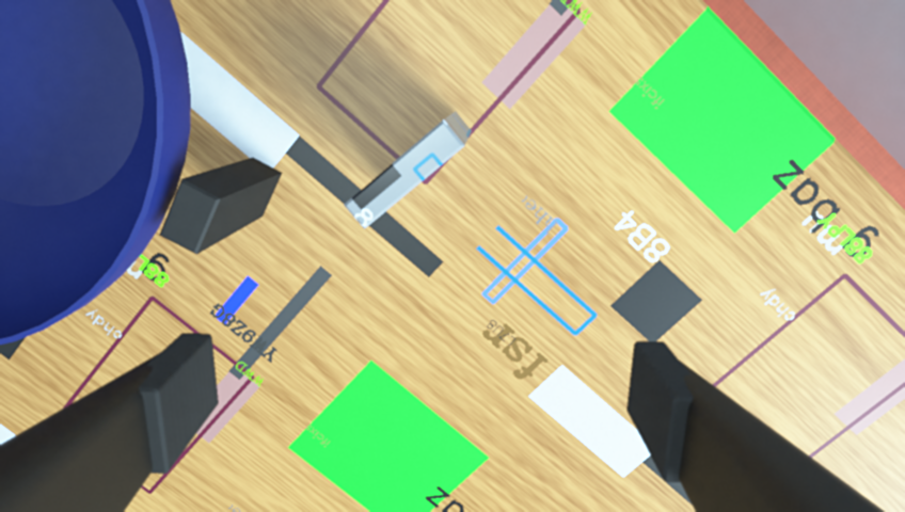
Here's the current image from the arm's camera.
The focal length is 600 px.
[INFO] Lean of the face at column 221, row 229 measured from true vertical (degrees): 0 deg
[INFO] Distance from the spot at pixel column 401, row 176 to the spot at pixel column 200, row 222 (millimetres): 65 mm
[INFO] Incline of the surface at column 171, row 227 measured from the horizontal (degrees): 1 deg
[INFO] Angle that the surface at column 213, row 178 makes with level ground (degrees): 90 deg
